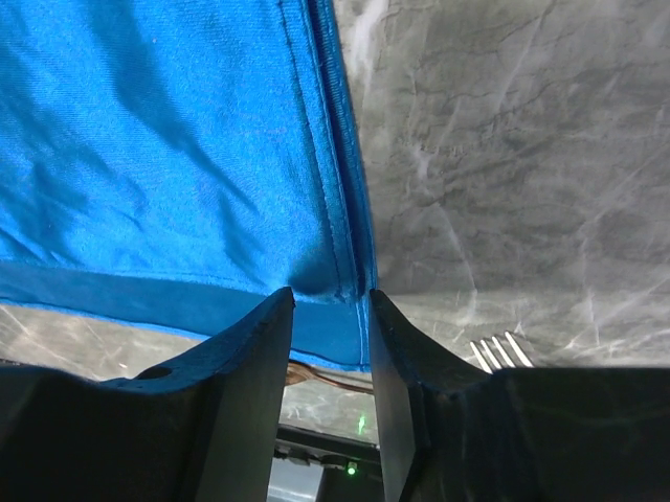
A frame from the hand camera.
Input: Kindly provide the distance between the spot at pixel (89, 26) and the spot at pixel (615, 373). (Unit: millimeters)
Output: I'd say 122 mm.
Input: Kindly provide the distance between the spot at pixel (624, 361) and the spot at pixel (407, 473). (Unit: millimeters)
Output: I'd say 125 mm.
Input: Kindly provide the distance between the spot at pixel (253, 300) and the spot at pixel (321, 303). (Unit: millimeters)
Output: I'd say 35 mm.
